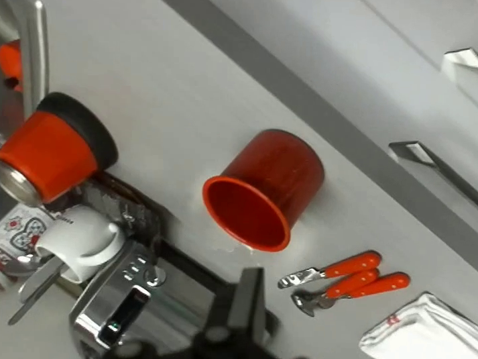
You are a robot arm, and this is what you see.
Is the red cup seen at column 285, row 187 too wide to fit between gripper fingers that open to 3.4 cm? yes
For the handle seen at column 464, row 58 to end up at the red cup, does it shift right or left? left
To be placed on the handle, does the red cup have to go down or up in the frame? up
